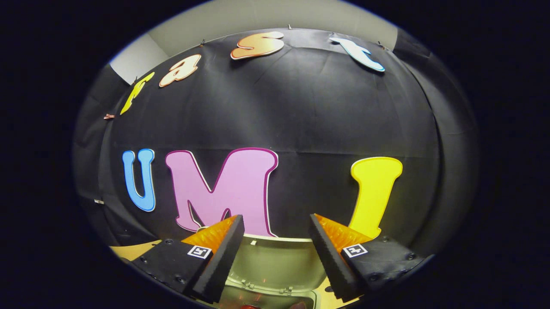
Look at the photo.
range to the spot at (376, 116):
0.268 meters
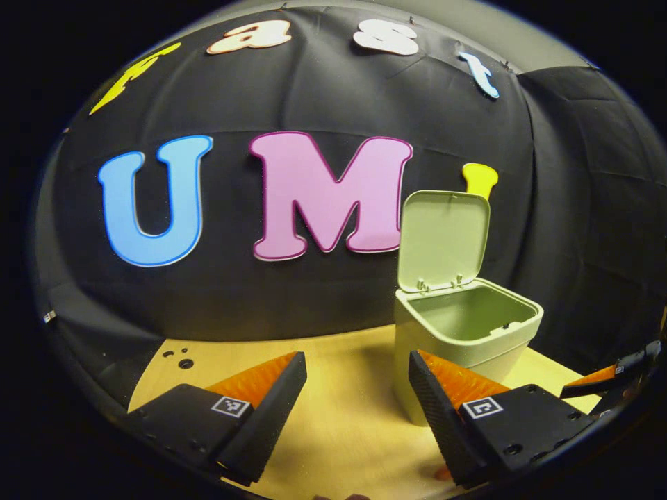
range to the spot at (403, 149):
0.453 meters
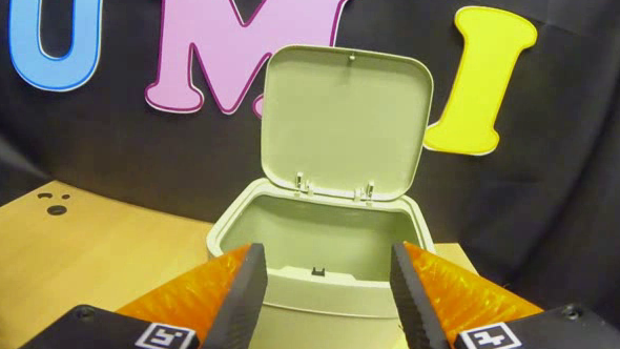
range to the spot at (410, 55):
0.491 meters
